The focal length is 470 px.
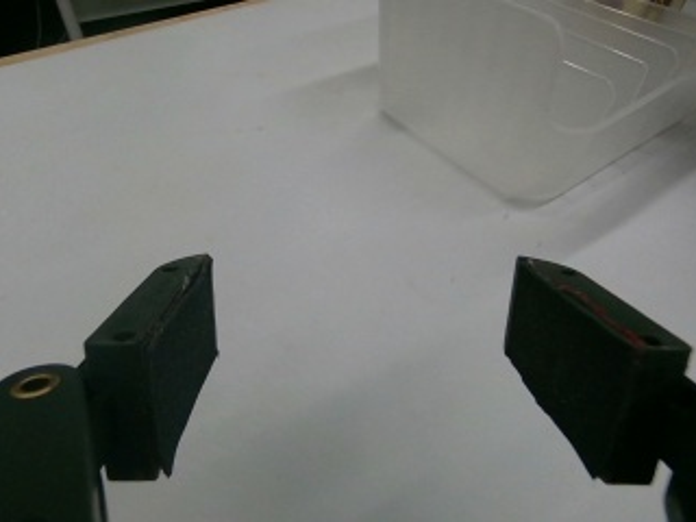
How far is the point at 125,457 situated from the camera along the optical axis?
0.07 m

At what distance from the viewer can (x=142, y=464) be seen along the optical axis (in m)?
0.07

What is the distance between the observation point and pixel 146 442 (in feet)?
0.22

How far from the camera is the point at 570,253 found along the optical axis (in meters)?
0.31

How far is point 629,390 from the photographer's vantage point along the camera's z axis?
0.07 meters

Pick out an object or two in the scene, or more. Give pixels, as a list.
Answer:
- translucent tray [555, 98]

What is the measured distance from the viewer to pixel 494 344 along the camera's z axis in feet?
0.85

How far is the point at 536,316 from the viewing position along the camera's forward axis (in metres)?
0.09

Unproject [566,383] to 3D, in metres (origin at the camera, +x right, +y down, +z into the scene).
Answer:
(0.038, 0.021, 0.084)

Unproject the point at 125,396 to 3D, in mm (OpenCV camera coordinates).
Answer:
(-32, 20, 66)

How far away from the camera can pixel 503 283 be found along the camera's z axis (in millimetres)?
286
